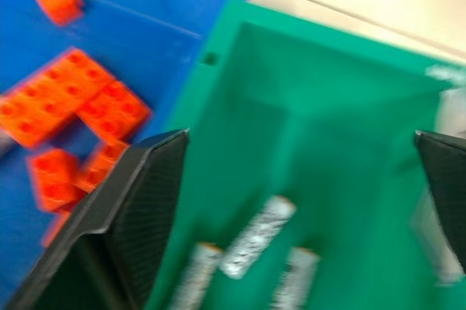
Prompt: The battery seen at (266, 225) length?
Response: approximately 53 millimetres

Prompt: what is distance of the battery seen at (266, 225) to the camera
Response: approximately 180 millimetres

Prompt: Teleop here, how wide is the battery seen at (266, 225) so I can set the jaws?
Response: approximately 15 millimetres

